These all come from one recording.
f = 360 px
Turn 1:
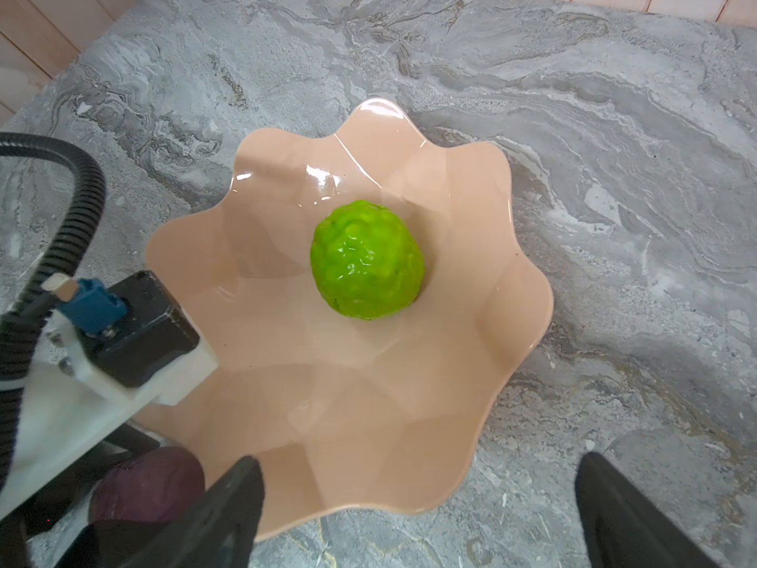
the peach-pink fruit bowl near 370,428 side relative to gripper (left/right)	left
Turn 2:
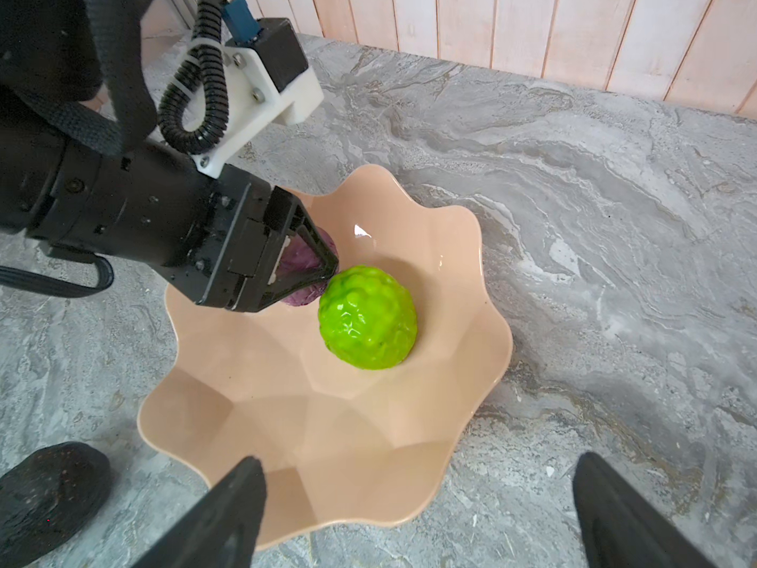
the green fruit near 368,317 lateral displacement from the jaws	2.8 cm to the left
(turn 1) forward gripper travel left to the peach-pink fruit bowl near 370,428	8.7 cm
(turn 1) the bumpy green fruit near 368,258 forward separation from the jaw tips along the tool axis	13.0 cm
